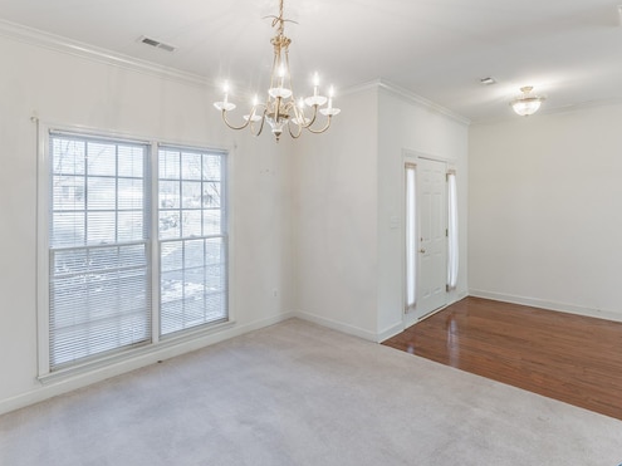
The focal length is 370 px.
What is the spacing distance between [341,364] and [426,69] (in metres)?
3.05

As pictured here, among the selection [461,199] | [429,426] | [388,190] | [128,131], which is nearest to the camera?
[429,426]

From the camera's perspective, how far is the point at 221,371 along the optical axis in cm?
347

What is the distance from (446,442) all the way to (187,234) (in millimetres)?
2894

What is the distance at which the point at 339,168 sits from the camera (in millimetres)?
4527

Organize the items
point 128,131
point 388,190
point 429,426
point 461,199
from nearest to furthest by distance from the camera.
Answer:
1. point 429,426
2. point 128,131
3. point 388,190
4. point 461,199

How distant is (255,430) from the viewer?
259 cm

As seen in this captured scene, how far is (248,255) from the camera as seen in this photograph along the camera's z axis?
14.6 ft

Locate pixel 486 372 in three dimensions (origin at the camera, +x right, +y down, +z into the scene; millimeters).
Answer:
(1614, 1284, 3589)

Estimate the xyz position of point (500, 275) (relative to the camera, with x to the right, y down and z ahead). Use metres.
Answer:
(2.99, 0.67, 6.13)

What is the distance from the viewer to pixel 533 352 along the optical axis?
13.4 ft

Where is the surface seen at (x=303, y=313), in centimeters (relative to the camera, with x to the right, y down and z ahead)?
(-11, 106, 500)

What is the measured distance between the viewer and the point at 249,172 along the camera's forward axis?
174 inches

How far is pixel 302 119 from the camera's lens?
240cm

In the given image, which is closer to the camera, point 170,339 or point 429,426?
point 429,426

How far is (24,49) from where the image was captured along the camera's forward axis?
2716 millimetres

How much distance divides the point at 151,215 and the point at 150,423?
181cm

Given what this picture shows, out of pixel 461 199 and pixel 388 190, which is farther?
pixel 461 199

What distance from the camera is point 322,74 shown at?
383 centimetres

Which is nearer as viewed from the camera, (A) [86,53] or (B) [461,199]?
(A) [86,53]

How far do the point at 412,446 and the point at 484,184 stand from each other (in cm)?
480

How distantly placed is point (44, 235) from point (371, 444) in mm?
2865

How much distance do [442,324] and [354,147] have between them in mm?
2539
